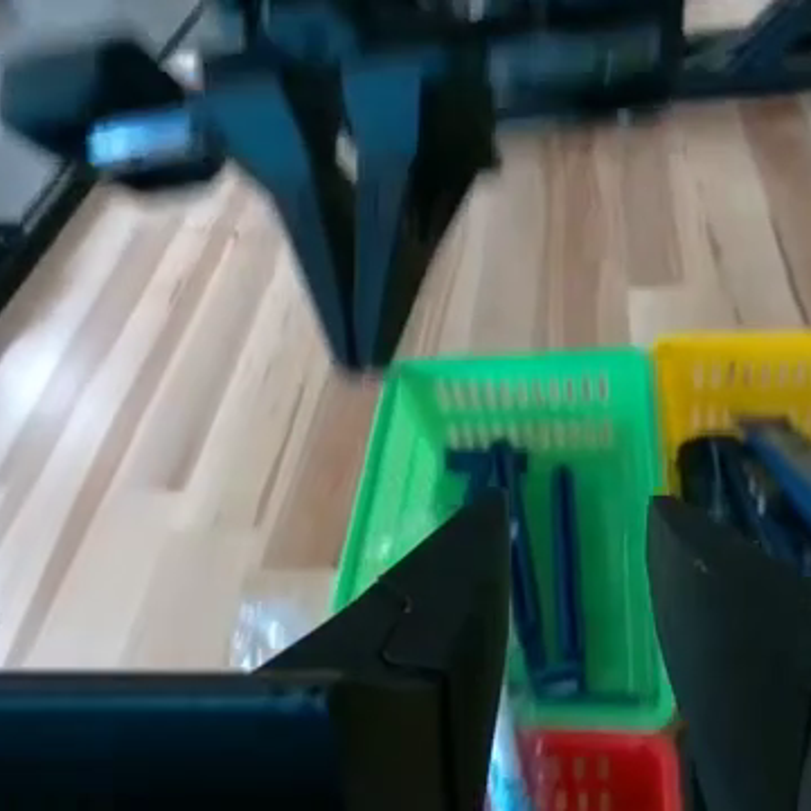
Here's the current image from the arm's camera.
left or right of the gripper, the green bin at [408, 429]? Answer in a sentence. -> To grasp the green bin at [408, 429], the jaws have to slide left.
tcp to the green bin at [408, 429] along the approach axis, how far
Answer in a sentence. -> In the gripper's forward direction, the gap from the tips to the green bin at [408, 429] measures 20.6 centimetres.
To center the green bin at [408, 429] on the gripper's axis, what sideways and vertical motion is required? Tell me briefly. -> The gripper should go 5.7 centimetres left and 6.2 centimetres down.
